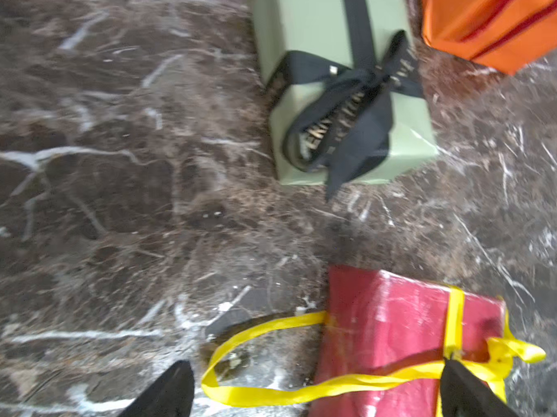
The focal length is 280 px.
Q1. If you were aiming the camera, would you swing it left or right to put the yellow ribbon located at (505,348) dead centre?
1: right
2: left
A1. 1

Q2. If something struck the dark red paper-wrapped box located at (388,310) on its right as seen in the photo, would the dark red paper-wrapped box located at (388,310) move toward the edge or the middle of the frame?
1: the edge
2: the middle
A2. 2

